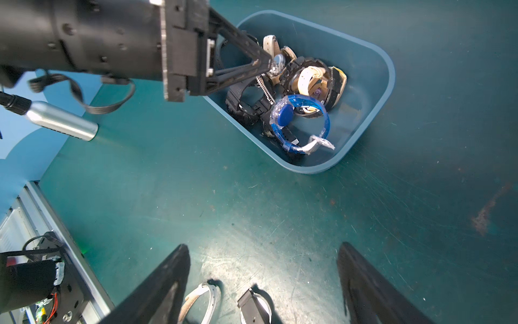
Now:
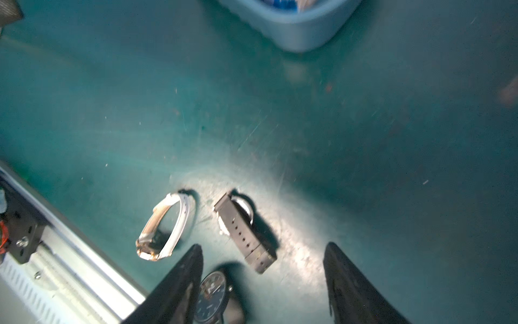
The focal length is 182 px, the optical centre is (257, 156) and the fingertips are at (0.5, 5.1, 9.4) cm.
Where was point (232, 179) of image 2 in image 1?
[255, 274]
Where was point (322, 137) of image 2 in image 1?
[330, 244]
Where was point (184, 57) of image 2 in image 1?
[222, 166]
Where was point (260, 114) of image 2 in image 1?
[279, 218]
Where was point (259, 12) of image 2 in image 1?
[277, 160]
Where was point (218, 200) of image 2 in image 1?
[241, 295]
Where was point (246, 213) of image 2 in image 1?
[266, 312]
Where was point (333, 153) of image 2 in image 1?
[340, 260]
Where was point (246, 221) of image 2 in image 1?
[265, 321]
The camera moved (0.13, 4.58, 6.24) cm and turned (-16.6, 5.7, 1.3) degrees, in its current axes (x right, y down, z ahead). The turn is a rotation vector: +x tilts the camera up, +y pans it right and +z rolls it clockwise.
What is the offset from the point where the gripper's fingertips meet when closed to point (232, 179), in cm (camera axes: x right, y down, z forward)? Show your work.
In image 1: (255, 274)
Lens distortion: small, but non-square pixels can throw off triangulation
Estimated depth ≈ 19.9 cm
Right of the camera ≈ -2.7 cm
Down from the camera ≈ 2.3 cm
Offset = (right, down, depth) − fingertips = (-2.7, 2.3, 19.9) − (0.5, 5.1, 9.4) = (-3.2, -2.8, 10.5) cm
Would closing now pinch that exact spot? no
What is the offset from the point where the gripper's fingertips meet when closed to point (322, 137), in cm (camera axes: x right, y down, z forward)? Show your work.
In image 1: (330, 244)
Lens distortion: small, but non-square pixels can throw off triangulation
Estimated depth ≈ 17.7 cm
Right of the camera = (x − centre x) × depth ÷ focal length = (322 − 257) × 17.7 ÷ 182 = 6.3 cm
Down from the camera = (y − centre y) × depth ÷ focal length = (137 − 156) × 17.7 ÷ 182 = -1.8 cm
Offset = (right, down, depth) − fingertips = (6.3, -1.8, 17.7) − (0.5, 5.1, 9.4) = (5.8, -6.9, 8.3) cm
Would closing now pinch that exact spot? no
